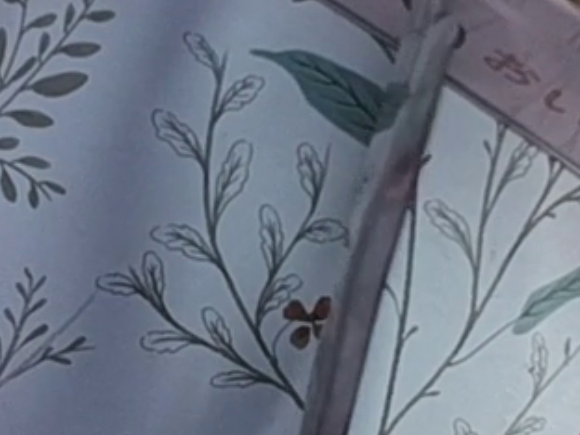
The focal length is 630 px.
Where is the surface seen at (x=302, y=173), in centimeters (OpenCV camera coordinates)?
(0.3, -1.0, 13.9)

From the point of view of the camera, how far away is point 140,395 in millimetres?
139

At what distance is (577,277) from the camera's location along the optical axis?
0.14 m

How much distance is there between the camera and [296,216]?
0.456ft

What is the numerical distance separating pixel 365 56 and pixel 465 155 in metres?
0.03

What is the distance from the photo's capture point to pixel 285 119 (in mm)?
139

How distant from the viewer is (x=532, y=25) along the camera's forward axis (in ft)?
0.30

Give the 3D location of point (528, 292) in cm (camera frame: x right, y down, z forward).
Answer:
(5.5, 1.8, 13.9)

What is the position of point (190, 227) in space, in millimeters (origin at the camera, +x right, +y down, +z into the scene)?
(-22, 2, 139)

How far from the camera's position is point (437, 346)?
0.14 metres

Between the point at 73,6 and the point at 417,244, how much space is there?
0.10 metres

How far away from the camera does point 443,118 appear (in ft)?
0.46

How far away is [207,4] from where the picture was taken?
139 mm

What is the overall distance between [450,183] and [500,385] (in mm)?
49

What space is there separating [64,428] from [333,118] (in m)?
0.10

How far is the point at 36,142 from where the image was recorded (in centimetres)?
13.9

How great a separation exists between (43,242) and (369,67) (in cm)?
8.5

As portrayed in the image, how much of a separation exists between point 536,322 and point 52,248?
11.3 cm
